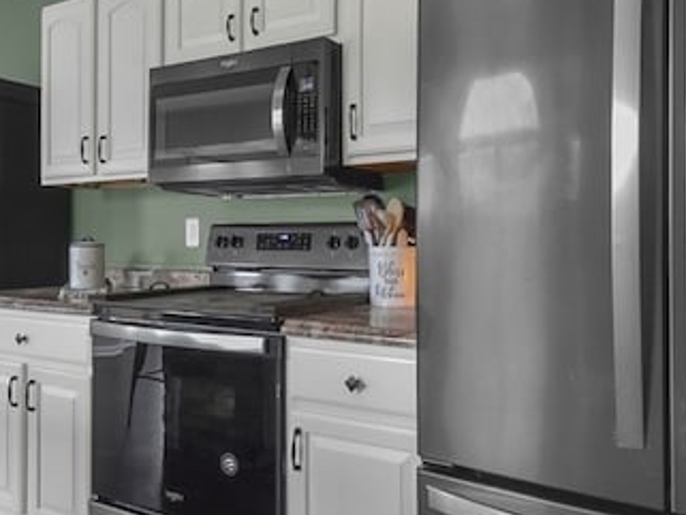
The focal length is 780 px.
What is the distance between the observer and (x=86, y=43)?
303cm

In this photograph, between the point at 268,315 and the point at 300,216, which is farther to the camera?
the point at 300,216

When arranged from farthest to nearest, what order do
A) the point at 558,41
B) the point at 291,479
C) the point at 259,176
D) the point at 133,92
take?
the point at 133,92, the point at 259,176, the point at 291,479, the point at 558,41

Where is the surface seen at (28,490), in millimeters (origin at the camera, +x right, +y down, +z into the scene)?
(-1103, 817, 2729)

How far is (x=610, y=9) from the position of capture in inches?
47.9

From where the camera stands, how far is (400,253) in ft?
7.51

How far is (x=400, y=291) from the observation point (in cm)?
228

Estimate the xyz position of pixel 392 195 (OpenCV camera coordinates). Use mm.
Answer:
(167, -212, 2671)

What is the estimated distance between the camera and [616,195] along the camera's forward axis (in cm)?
120

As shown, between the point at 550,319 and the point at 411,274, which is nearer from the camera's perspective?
the point at 550,319

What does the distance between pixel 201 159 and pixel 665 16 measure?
5.67 ft

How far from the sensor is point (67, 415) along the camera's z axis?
2.58m

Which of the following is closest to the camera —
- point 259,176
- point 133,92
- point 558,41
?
point 558,41

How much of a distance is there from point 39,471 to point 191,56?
153 centimetres

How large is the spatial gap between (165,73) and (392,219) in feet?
3.21

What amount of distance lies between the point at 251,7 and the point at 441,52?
1.35 metres

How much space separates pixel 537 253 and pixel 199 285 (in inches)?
78.9

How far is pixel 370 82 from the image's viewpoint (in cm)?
232

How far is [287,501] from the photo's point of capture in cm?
201

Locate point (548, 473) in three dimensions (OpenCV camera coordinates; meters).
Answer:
(0.34, 0.36, 1.29)

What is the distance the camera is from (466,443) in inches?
55.0

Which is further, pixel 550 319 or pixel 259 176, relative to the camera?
pixel 259 176

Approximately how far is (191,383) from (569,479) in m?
1.19
